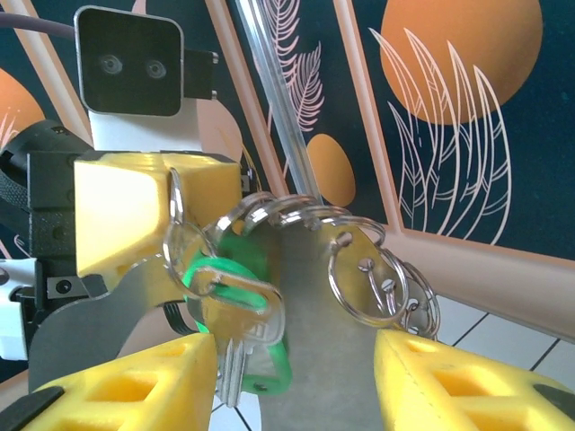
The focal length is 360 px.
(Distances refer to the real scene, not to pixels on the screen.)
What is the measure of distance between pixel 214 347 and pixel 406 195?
0.61m

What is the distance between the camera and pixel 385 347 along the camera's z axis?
83 millimetres

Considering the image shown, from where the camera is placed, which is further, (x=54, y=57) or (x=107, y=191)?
(x=54, y=57)

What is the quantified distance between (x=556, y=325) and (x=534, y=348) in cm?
5.8

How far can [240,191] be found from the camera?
0.12 metres

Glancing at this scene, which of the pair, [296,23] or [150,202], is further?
[296,23]

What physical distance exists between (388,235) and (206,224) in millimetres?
694

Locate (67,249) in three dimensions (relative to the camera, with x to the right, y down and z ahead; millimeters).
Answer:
(-93, 13, 149)

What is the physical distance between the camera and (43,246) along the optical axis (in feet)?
0.47

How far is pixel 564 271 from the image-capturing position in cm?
47.1

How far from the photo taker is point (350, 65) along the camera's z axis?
2.065 ft

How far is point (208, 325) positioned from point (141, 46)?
12.6 cm

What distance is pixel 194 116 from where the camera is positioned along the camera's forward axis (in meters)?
0.17

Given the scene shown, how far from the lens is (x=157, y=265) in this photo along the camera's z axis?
0.10 m

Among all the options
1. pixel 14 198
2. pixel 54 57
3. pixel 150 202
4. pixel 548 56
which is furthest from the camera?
pixel 54 57

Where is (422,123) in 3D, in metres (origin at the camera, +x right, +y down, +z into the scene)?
(0.214, -0.151, 0.558)

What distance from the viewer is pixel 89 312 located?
100 mm

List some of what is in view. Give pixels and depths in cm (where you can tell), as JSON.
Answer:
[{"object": "keyring", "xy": [359, 260]}, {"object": "key", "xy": [235, 310], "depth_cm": 9.2}]
